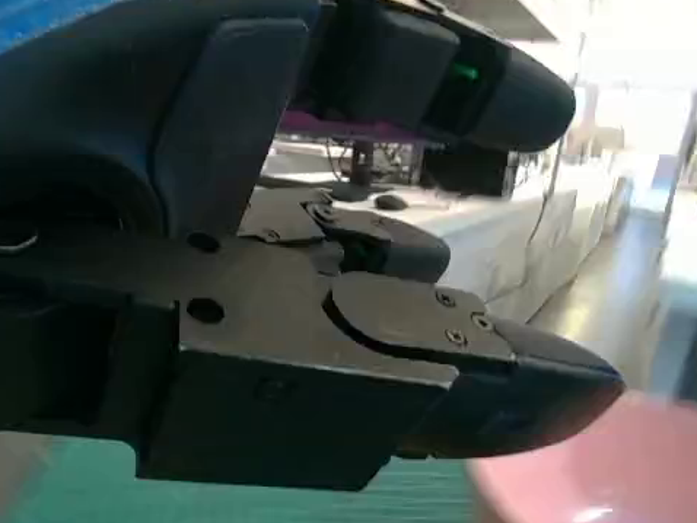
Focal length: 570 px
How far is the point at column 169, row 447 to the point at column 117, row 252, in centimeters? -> 2.4 centimeters.
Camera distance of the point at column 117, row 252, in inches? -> 2.4 inches.
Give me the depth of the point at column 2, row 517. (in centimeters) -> 28.3 centimeters.
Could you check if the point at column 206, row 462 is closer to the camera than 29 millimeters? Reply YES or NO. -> NO.
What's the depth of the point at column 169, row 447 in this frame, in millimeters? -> 64 millimeters.
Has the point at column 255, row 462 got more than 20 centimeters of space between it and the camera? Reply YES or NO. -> NO.
